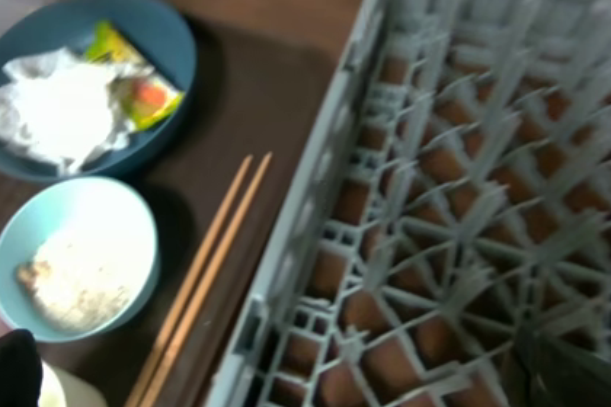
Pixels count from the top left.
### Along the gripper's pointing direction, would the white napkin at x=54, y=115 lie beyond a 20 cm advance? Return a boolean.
true

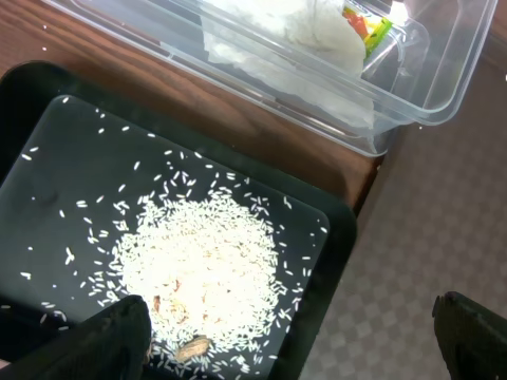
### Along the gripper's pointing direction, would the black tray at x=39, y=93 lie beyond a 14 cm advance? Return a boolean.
true

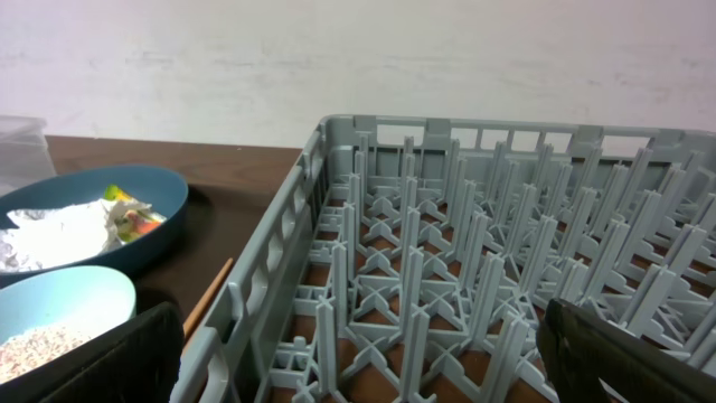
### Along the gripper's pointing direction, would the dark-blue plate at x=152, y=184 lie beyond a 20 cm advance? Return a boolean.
true

